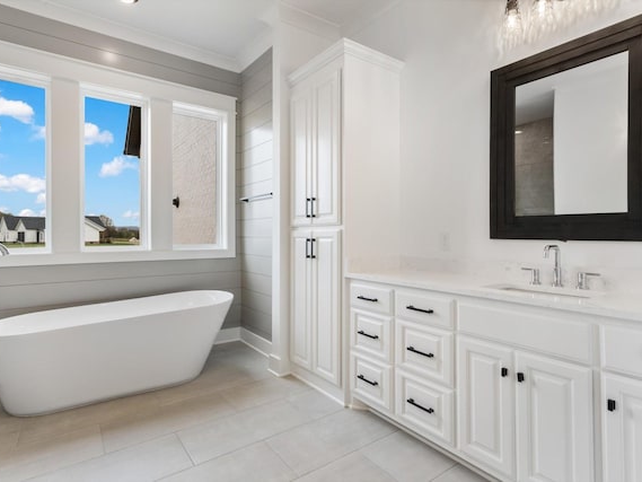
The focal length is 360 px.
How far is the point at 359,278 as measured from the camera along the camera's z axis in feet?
7.78

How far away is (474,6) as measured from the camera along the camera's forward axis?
229 centimetres

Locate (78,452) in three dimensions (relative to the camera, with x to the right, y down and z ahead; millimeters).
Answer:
(-1302, 1131, 1901)

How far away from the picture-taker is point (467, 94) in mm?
2347

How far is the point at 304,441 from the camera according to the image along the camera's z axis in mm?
2047

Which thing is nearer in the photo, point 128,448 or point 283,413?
point 128,448

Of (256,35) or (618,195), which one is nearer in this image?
(618,195)

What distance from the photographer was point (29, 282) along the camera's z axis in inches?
110

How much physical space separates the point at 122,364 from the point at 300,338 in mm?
1286

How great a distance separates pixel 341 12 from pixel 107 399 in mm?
3460

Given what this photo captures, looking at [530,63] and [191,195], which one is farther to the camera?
[191,195]

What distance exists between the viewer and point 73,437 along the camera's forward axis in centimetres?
203

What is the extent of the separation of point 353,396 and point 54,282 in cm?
254

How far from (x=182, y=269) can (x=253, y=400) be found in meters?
1.60

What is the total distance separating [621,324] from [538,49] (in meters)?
1.52

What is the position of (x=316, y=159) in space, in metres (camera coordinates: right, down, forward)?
(-0.04, -0.60, 2.67)

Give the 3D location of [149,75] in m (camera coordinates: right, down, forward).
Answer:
(-1.61, -1.56, 3.35)

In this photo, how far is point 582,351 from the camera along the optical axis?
4.58 ft

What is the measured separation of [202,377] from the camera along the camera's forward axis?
2913 mm

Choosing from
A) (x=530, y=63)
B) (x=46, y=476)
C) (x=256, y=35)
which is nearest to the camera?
(x=46, y=476)

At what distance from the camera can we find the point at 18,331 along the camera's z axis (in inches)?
98.1

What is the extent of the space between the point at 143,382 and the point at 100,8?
2.98 m

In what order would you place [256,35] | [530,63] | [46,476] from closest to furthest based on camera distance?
[46,476], [530,63], [256,35]
